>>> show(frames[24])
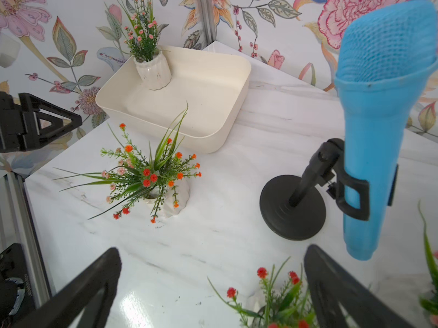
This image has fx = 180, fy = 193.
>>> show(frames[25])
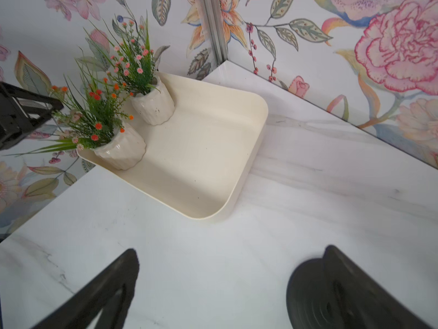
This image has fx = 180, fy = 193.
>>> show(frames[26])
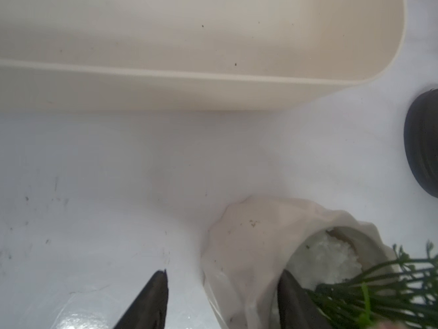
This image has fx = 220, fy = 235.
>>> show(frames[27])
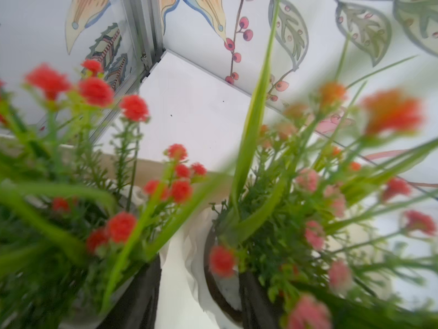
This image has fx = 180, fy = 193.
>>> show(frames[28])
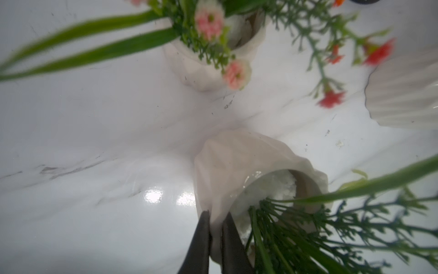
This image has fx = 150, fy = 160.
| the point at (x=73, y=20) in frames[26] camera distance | 14 centimeters |
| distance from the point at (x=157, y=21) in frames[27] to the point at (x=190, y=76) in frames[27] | 8 centimeters |
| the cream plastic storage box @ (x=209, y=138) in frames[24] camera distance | 36 centimeters |
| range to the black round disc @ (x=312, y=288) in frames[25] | 26 centimeters |
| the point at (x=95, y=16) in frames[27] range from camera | 19 centimeters |
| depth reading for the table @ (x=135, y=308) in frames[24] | 31 centimeters |
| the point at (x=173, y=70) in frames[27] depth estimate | 25 centimeters |
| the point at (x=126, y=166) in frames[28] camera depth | 17 centimeters |
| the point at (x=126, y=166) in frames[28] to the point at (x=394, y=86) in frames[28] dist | 33 centimeters |
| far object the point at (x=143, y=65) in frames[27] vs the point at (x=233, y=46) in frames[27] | The point at (x=143, y=65) in frames[27] |
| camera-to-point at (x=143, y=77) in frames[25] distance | 39 centimeters |
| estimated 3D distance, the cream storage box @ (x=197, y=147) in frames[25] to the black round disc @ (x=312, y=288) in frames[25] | 31 centimeters |
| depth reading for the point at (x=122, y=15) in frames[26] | 15 centimeters |
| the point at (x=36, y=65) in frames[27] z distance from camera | 15 centimeters |
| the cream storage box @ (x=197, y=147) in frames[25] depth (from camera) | 42 centimeters |
